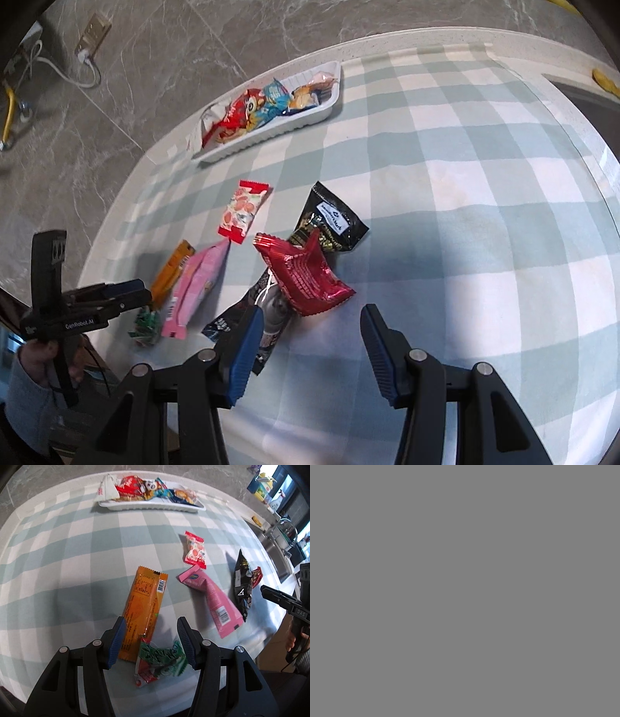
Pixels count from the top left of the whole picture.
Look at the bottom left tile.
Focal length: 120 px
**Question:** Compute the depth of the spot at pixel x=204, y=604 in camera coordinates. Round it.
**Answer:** The depth is 18 cm.

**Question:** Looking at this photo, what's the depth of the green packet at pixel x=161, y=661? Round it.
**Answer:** Roughly 11 cm from the viewpoint.

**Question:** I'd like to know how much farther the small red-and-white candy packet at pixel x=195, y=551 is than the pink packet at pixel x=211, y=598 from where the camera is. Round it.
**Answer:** It's 5 cm farther away.

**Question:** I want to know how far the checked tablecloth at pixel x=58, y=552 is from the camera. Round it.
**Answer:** The depth is 16 cm.

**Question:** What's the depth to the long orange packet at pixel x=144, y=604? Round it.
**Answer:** About 15 cm.

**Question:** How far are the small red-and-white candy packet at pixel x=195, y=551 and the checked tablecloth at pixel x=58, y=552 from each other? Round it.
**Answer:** I get 25 cm.

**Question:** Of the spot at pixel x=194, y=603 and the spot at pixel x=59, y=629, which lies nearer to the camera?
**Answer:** The spot at pixel x=59, y=629, I think.

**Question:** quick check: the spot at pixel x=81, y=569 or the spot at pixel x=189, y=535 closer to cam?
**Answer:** The closer one is the spot at pixel x=81, y=569.

